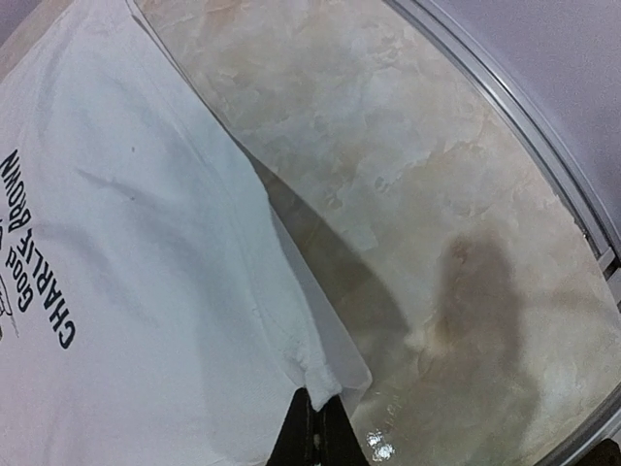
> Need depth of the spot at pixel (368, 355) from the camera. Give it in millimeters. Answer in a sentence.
In this image, the depth of the spot at pixel (368, 355) is roughly 170 mm.
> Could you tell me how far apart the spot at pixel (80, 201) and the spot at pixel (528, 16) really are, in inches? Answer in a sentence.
The spot at pixel (80, 201) and the spot at pixel (528, 16) sit about 14.1 in from each other.
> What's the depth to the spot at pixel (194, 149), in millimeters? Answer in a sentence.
From the viewpoint of this photo, the spot at pixel (194, 149) is 198 mm away.
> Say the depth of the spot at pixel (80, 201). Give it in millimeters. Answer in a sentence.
The spot at pixel (80, 201) has a depth from the camera of 207 mm.
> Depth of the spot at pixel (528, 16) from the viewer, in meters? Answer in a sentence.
The estimated depth of the spot at pixel (528, 16) from the camera is 0.167 m.
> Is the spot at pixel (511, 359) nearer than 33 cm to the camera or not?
Yes
